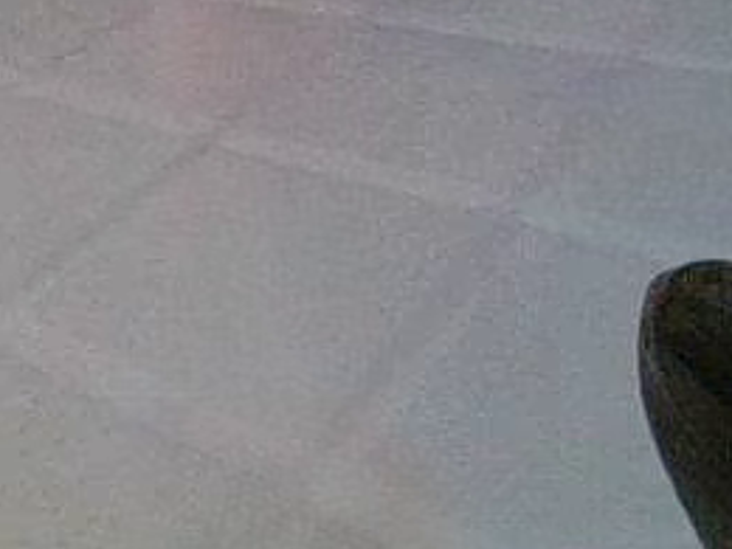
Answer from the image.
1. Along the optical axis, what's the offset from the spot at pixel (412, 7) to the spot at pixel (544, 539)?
-22.5 centimeters.
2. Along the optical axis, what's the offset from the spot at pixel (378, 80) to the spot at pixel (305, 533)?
-16.5 centimeters.
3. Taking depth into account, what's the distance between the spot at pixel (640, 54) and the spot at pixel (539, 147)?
6.9 centimeters.
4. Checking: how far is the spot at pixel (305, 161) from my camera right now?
32.6 centimeters.
